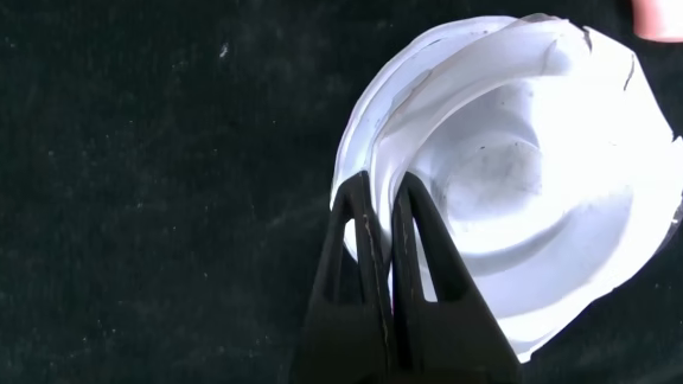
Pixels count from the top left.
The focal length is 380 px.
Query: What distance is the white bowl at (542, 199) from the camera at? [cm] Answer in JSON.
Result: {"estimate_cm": 12.0}
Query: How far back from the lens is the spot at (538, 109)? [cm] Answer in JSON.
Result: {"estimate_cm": 10.9}
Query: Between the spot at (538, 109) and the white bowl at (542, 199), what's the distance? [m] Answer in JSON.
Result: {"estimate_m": 0.029}
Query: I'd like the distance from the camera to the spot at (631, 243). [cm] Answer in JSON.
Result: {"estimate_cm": 11.9}
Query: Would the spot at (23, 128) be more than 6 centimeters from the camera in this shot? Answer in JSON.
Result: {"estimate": true}
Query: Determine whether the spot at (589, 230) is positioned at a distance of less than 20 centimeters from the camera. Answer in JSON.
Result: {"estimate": true}
